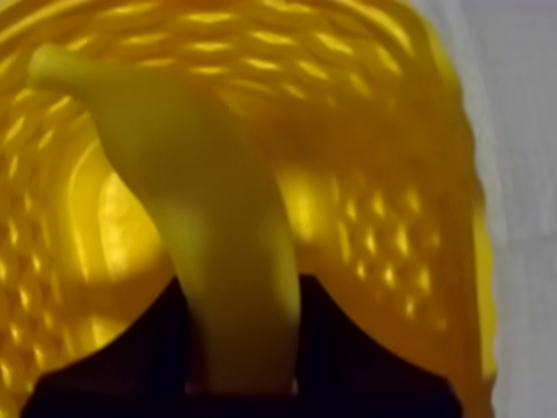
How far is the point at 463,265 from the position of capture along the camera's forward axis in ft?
0.381

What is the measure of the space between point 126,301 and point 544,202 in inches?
9.57

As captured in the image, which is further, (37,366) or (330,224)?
(330,224)

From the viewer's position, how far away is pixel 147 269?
0.660ft

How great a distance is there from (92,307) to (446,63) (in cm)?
18.7

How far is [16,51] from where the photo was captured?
0.391ft

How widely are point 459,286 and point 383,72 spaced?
7.5cm

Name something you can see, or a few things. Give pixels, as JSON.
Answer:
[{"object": "yellow banana", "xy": [206, 200]}]

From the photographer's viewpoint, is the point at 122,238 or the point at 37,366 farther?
the point at 122,238

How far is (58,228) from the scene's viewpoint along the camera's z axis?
7.46 inches

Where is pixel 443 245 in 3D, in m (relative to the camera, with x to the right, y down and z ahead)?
(0.052, 0.011, 0.129)

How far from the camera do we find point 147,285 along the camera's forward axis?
0.201m

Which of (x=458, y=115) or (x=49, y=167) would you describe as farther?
(x=49, y=167)

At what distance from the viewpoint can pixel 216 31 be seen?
0.153m

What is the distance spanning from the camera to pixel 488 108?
0.225 meters

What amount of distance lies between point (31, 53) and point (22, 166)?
61mm

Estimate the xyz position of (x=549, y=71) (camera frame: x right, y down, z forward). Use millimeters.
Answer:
(177, -89, 231)

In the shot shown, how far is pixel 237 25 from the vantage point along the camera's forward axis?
0.486 ft
